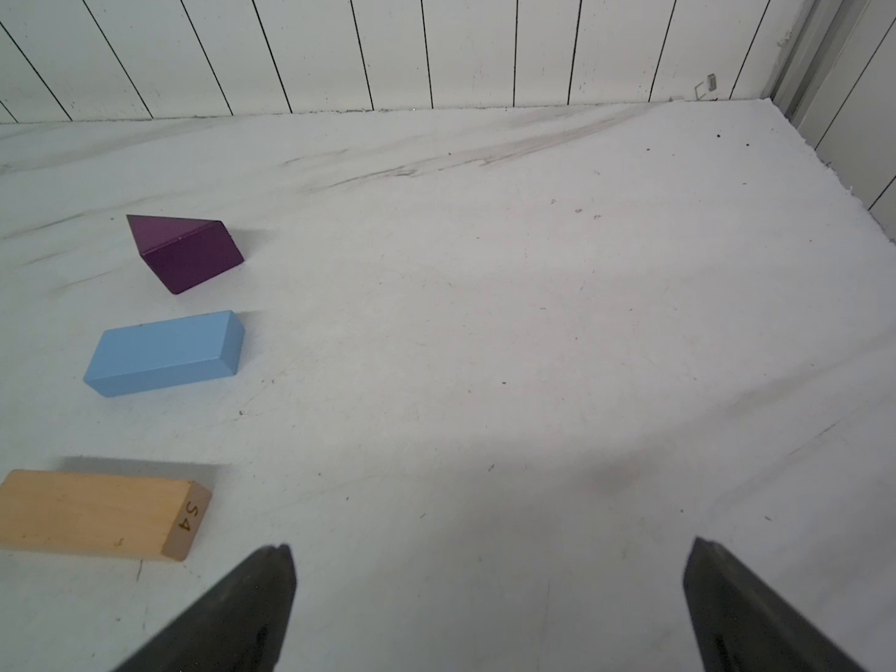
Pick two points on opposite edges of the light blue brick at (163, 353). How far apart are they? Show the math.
True size ≈ 3.1 cm
Edges: (158, 321), (169, 387)
Apparent size = √((169 - 158)² + (387 - 321)²) = 67 px
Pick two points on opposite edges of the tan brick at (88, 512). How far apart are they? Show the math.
True size ≈ 2.9 cm
Edges: (85, 555), (91, 474)
Apparent size = √((91 - 85)² + (555 - 474)²) = 81 px
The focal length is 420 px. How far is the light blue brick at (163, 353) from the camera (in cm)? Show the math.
Depth = focal length · true size / apparent size = 420 · 3.1 / 67 = 19.4 cm
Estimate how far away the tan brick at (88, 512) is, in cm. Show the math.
Depth = focal length · true size / apparent size = 420 · 2.9 / 81 = 15.0 cm
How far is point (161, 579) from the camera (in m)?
0.153
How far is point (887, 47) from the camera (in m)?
0.302
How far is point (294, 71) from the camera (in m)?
0.355
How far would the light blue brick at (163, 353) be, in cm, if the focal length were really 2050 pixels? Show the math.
Depth = focal length · true size / apparent size = 2050 · 3.1 / 67 = 94.9 cm
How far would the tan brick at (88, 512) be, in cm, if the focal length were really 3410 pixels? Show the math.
Depth = focal length · true size / apparent size = 3410 · 2.9 / 81 = 122.1 cm
